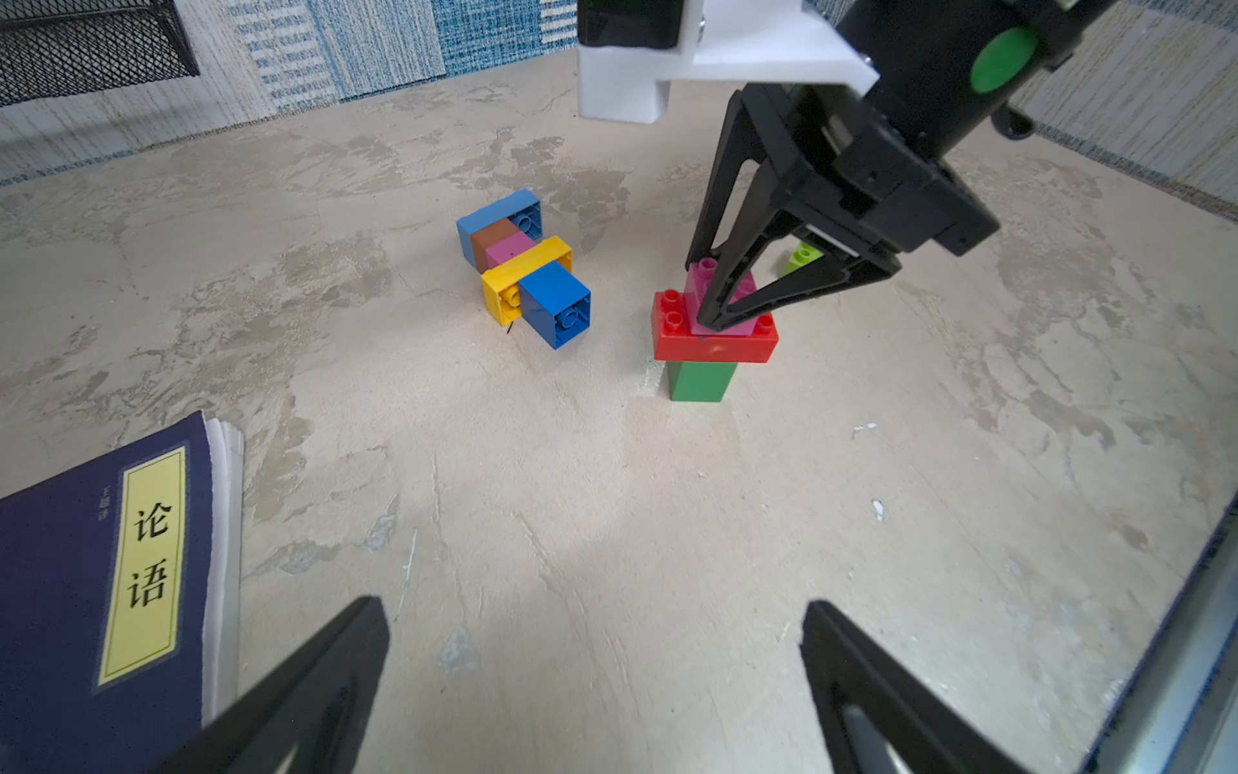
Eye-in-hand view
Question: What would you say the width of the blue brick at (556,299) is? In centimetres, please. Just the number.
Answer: 4.9

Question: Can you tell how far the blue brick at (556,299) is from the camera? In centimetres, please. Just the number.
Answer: 26.8

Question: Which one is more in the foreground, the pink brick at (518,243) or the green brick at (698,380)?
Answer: green brick

